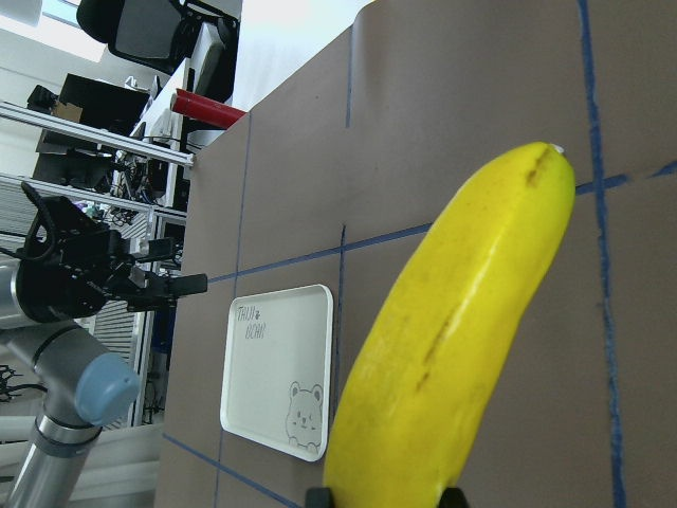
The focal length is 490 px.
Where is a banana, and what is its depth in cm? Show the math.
Position in the image: (426, 369)
Endpoints: (385, 300), (507, 353)
Apparent size = √((507 - 385)² + (353 - 300)²) = 133 px
Physical size ≈ 3.3 cm
Distance from the camera = focal length × physical size / apparent size = 490 × 3.3 / 133 = 12.2 cm
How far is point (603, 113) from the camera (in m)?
0.456
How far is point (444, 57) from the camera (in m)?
0.647
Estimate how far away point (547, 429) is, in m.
0.452
